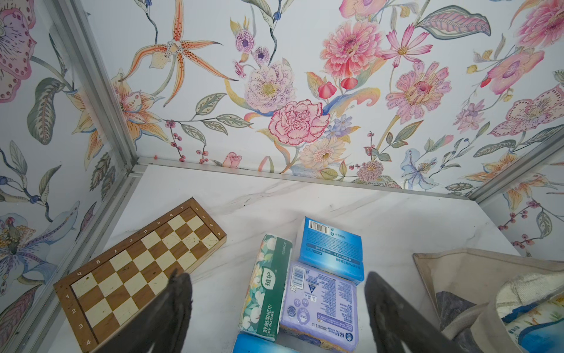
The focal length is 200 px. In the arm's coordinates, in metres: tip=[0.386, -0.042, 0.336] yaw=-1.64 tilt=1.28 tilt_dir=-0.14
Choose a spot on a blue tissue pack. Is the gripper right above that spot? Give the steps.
Blue tissue pack: at (332, 248)
Going straight down, the gripper lands: below the image
Offset right in the image ≈ 0.165 m
Offset up in the image ≈ 0.154 m
Image right, in the arm's axes = (cos(yaw), sin(yaw)) = (cos(-1.64), sin(-1.64)) = (-0.069, -0.998)
Image up, in the arm's axes = (-sin(yaw), cos(yaw)) = (0.998, -0.069)
Move = offset right × image right + offset up × image up = 0.165 × (-0.069, -0.998) + 0.154 × (0.998, -0.069) = (0.142, -0.175) m
Goal = tip + move = (0.386, -0.042) + (0.142, -0.175) = (0.528, -0.217) m
Distance to move = √(0.142² + (-0.175)²) = 0.225 m
Lined up (within 0.02 m)? 0.225 ≥ 0.02, so no
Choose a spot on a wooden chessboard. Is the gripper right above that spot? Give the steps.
Wooden chessboard: at (108, 289)
Going straight down, the gripper lands: below the image
Offset right in the image ≈ -0.210 m
Offset up in the image ≈ 0.069 m
Image right, in the arm's axes = (cos(yaw), sin(yaw)) = (cos(-1.64), sin(-1.64)) = (-0.069, -0.998)
Image up, in the arm's axes = (-sin(yaw), cos(yaw)) = (0.998, -0.069)
Move = offset right × image right + offset up × image up = -0.210 × (-0.069, -0.998) + 0.069 × (0.998, -0.069) = (0.083, 0.205) m
Goal = tip + move = (0.386, -0.042) + (0.083, 0.205) = (0.469, 0.163) m
Distance to move = √(0.083² + 0.205²) = 0.221 m
Lined up (within 0.02 m)? 0.221 ≥ 0.02, so no
